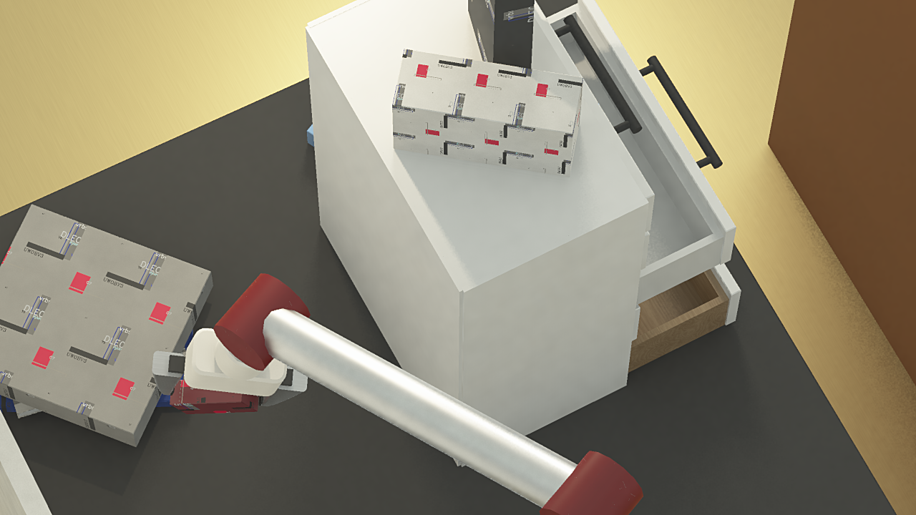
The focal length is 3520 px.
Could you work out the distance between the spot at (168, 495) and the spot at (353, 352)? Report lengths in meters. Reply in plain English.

The spot at (168, 495) and the spot at (353, 352) are 0.56 m apart.

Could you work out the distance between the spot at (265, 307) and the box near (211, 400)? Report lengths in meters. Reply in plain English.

The spot at (265, 307) and the box near (211, 400) are 0.31 m apart.

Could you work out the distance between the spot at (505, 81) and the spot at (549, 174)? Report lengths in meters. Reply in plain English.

The spot at (505, 81) and the spot at (549, 174) are 0.11 m apart.

